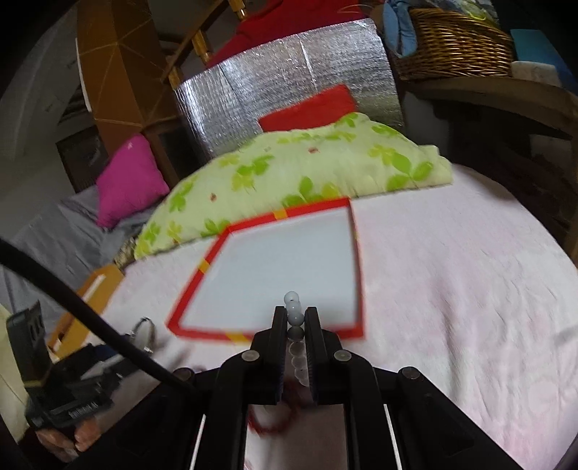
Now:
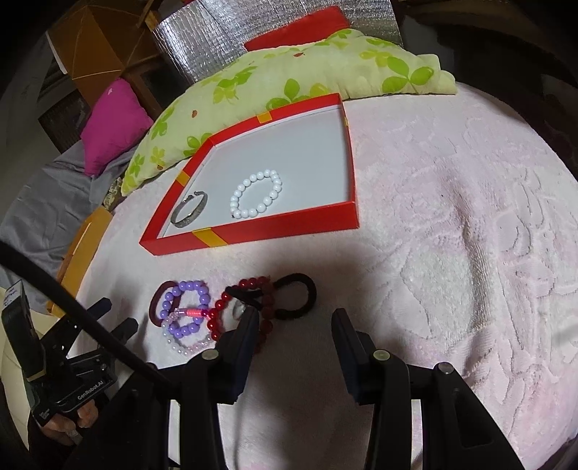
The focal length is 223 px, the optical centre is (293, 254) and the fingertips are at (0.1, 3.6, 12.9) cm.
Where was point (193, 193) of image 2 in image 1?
[213, 283]
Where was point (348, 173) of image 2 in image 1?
[357, 288]
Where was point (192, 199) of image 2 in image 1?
[213, 290]
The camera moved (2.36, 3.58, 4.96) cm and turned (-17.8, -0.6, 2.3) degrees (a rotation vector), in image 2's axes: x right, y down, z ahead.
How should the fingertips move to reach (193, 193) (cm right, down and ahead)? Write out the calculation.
In image 1: (213, 283)
Lens distortion: too large to triangulate
Depth ≈ 30.8 cm
Right of the camera ≈ -15.4 cm
Down from the camera ≈ -9.4 cm
From the fingertips = (right, down, depth) − fingertips = (-15.4, -9.4, 30.8) − (0.1, 3.6, 12.9) = (-15.5, -13.0, 17.9) cm
If I closed now, would that point be between the fingertips? no
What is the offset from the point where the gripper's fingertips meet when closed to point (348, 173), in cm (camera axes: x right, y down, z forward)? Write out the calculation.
In image 1: (357, 288)
Lens distortion: too large to triangulate
Depth ≈ 20.8 cm
Right of the camera ≈ 5.5 cm
Down from the camera ≈ -8.1 cm
From the fingertips = (right, down, depth) − fingertips = (5.5, -8.1, 20.8) − (0.1, 3.6, 12.9) = (5.4, -11.7, 7.9) cm
If I closed now, would that point be between the fingertips? no
